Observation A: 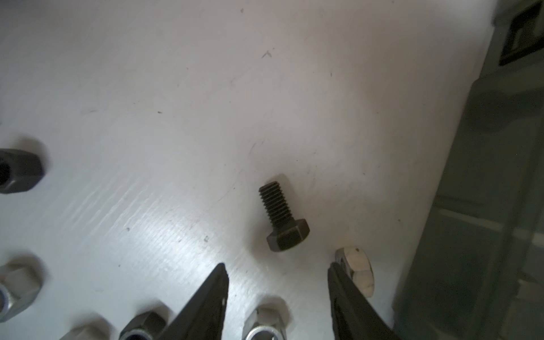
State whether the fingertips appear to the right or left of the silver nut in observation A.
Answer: Left
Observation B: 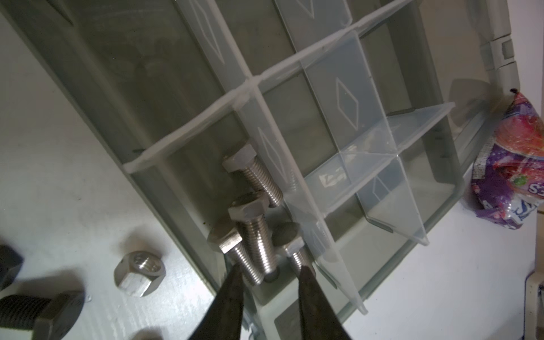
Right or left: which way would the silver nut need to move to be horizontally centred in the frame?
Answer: Right
